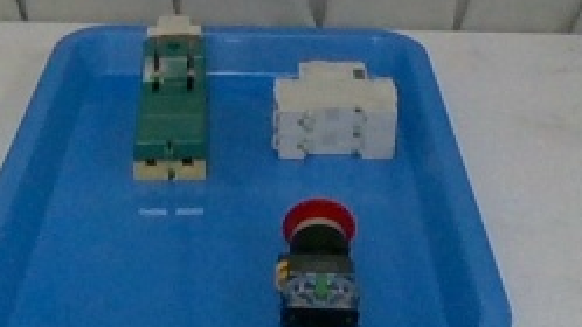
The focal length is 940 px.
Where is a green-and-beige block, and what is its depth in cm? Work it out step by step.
Pixel: (176, 106)
Edge pixels: (139, 99), (206, 99)
Size in the image = 206 − 139 = 67 px
Real size ≈ 4.2 cm
Distance from the camera = focal length × real size / size in the image = 940 × 4.2 / 67 = 58.9 cm
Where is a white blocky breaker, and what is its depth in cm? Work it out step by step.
Pixel: (333, 115)
Edge pixels: (274, 110), (396, 110)
Size in the image = 396 − 274 = 122 px
Real size ≈ 7.5 cm
Distance from the camera = focal length × real size / size in the image = 940 × 7.5 / 122 = 57.8 cm
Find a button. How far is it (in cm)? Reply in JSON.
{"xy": [314, 267], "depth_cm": 45.4}
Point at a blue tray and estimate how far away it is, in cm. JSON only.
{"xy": [66, 276], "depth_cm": 49.6}
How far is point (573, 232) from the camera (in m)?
0.54
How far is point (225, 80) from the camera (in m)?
0.68
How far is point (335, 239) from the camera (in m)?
0.47
